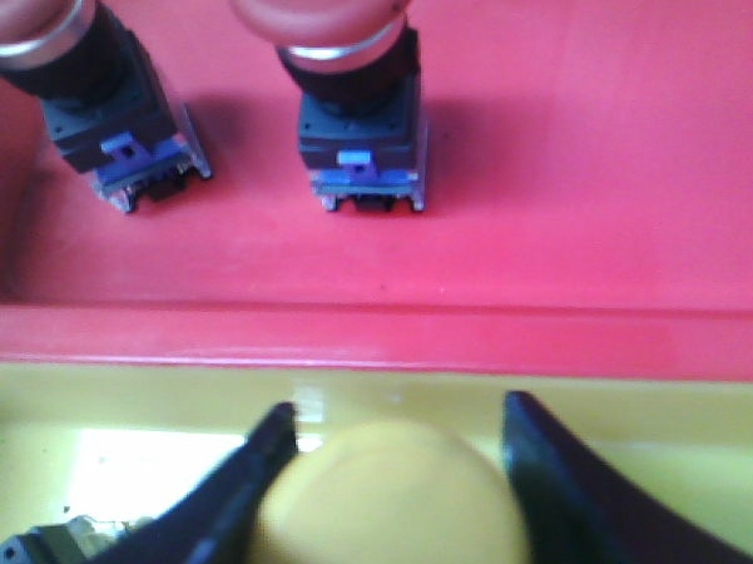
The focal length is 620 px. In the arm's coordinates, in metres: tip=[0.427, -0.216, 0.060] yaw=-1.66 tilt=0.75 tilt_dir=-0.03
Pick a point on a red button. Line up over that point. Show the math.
Red button: pixel (293, 18)
Where the gripper would land: (413, 446)
Offset right in the picture ~ -0.018 m
Offset up in the picture ~ 0.073 m
Picture right, in the arm's axes = (cos(yaw), sin(yaw)) = (cos(-1.66), sin(-1.66)) = (-0.089, -0.996)
Picture up, in the arm's axes = (-sin(yaw), cos(yaw)) = (0.996, -0.089)
Move = offset right * picture right + offset up * picture up = -0.018 * (-0.089, -0.996) + 0.073 * (0.996, -0.089) = (0.074, 0.011) m
Goal = tip + move = (0.427, -0.216) + (0.074, 0.011) = (0.501, -0.205) m
Distance to move = sqrt(0.074**2 + 0.011**2) = 0.075 m
Already lined up (within 0.02 m)? 0.075 >= 0.02, so no
